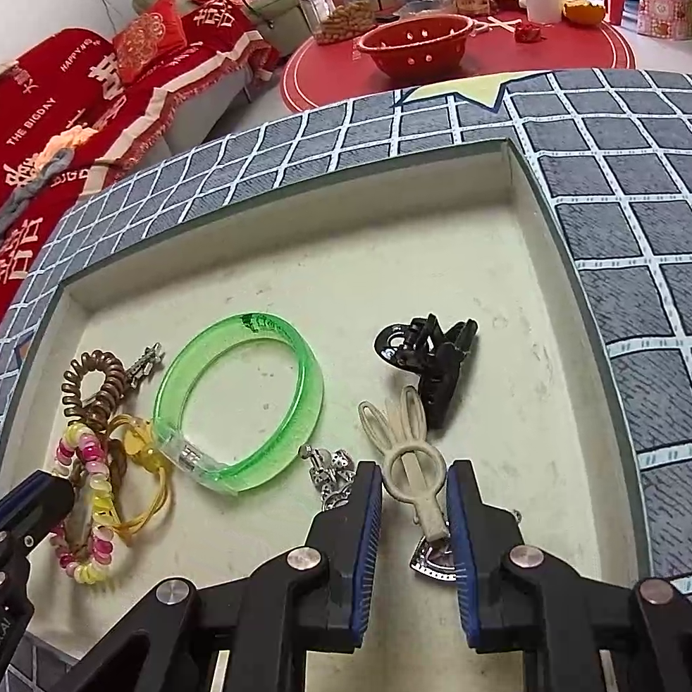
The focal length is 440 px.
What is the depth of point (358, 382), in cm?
16.1
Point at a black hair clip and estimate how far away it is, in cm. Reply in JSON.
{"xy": [420, 348], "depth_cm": 13.9}
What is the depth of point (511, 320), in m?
0.160
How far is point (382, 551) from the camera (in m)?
0.127
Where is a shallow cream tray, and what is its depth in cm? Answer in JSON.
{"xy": [451, 234], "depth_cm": 19.0}
